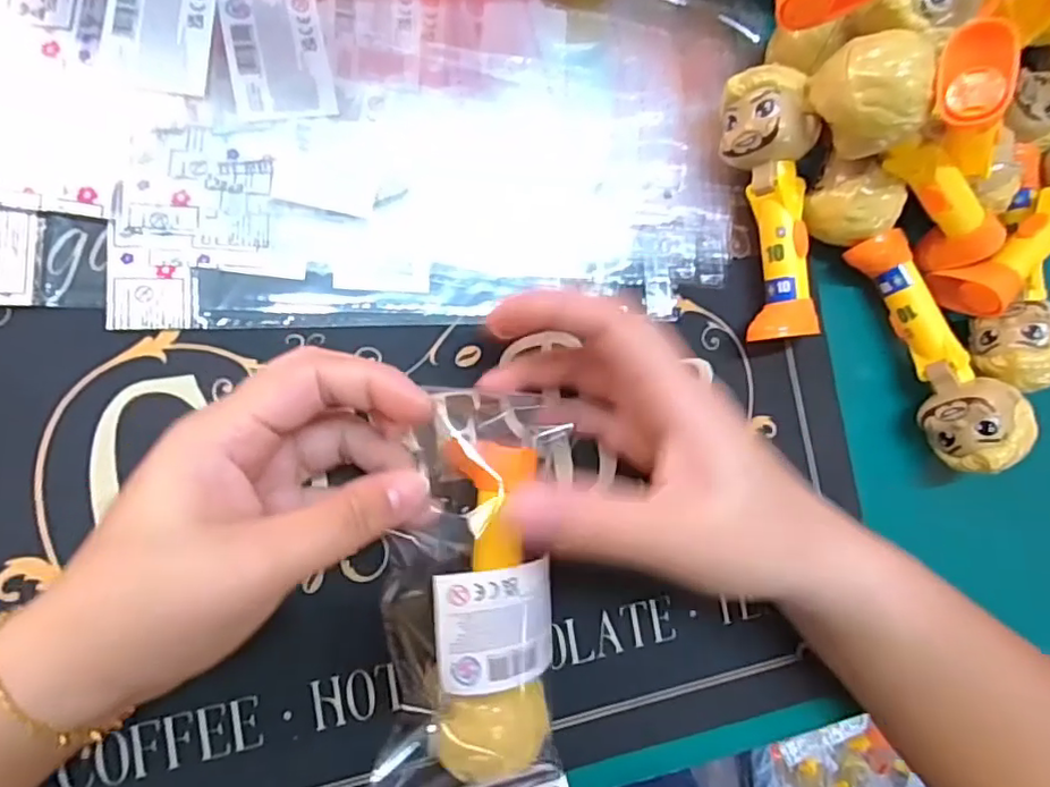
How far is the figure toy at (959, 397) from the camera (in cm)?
30.8
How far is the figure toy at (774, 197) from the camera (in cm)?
30.1
